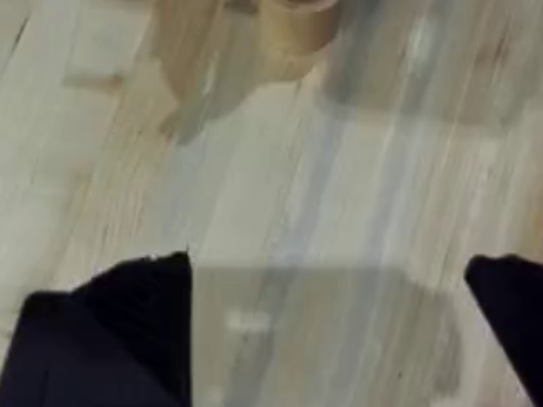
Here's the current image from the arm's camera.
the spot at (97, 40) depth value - 0.440 metres
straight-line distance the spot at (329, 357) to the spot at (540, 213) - 0.170 metres
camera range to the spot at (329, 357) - 0.402 metres
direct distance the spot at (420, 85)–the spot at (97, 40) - 0.235 metres
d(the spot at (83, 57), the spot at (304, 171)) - 0.183 metres
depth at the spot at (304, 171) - 0.427 metres
